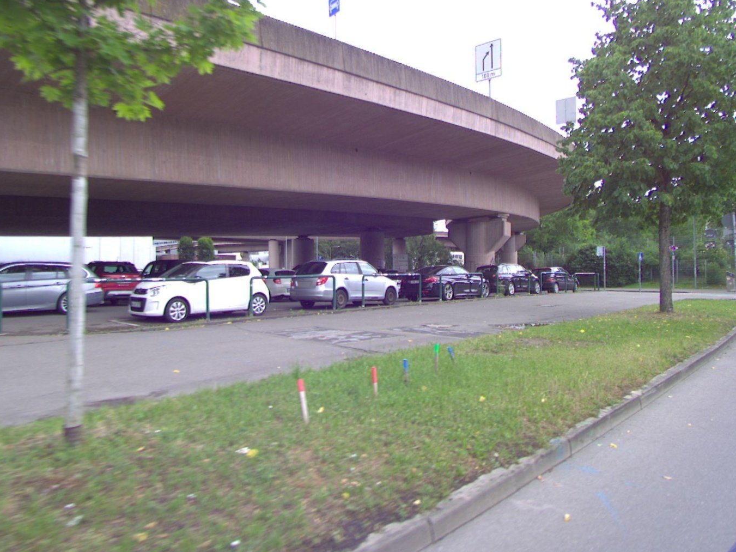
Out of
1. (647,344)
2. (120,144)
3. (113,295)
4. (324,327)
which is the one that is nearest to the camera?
(647,344)

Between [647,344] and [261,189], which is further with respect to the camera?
[261,189]

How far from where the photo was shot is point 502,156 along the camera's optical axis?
28329mm

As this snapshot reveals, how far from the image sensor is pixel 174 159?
52.8 ft

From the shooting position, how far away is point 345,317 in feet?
44.8

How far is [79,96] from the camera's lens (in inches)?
133

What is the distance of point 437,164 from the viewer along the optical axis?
1063 inches

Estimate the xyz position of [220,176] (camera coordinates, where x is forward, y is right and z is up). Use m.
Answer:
(17.30, -4.83, 3.11)

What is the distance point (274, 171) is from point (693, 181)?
12.8 m

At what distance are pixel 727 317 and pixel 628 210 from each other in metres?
3.64

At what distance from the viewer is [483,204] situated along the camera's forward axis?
103 feet

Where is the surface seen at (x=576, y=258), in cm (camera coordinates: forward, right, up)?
(6062, 2256, 190)

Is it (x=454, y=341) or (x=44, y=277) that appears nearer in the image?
(x=454, y=341)

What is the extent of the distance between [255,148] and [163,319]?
25.5 ft

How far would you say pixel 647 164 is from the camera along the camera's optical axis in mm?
12493

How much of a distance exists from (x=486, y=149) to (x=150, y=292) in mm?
18761

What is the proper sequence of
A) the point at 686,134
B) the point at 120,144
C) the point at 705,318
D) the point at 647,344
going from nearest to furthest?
the point at 647,344
the point at 705,318
the point at 686,134
the point at 120,144

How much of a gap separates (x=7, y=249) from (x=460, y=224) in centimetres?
3679

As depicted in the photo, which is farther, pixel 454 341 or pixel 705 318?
pixel 705 318

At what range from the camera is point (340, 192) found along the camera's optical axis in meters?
21.5

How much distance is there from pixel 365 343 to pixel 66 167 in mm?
10106

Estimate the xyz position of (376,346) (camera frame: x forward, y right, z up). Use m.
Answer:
(8.88, 0.12, -1.10)

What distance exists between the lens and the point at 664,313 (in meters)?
13.7
